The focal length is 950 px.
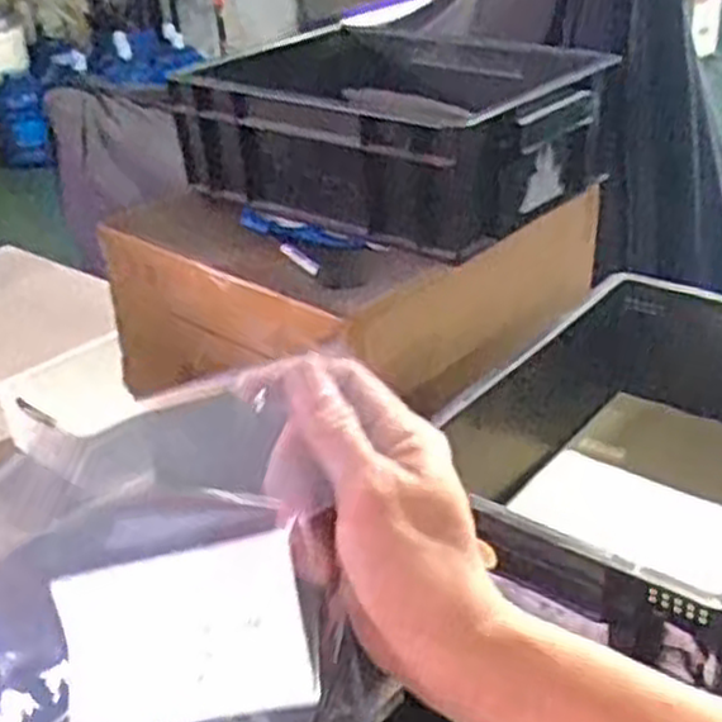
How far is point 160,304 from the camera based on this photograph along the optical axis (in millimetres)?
860

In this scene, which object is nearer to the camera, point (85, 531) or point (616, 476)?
point (85, 531)

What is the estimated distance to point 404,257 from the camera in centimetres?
79.4

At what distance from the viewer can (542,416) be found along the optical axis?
88.8 centimetres

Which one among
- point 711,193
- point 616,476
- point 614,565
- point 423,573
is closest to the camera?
point 423,573

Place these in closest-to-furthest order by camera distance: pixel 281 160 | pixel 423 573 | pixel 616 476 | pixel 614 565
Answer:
pixel 423 573
pixel 614 565
pixel 616 476
pixel 281 160

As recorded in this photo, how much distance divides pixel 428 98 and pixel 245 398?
715 mm

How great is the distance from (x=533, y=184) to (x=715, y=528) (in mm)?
318

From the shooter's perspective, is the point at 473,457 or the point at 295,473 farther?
the point at 473,457

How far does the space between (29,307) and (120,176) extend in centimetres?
45.1

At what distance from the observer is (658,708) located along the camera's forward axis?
1.012 feet

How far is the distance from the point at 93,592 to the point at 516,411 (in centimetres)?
58.2

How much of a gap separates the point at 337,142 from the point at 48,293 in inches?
33.75

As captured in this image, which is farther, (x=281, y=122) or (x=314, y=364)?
(x=281, y=122)

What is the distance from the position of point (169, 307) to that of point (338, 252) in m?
0.159

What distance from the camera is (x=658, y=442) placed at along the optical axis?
0.816 meters

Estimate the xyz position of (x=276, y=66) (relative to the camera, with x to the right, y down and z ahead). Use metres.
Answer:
(-0.087, -0.305, 1.013)

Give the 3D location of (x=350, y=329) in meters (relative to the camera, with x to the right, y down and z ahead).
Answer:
(-0.008, -0.023, 0.708)

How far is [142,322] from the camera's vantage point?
89.3 cm

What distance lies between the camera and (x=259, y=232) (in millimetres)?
892

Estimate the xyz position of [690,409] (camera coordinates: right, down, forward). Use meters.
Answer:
(0.301, 0.044, 0.856)

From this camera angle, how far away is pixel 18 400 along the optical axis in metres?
1.110

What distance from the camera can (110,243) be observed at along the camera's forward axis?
87.9 cm
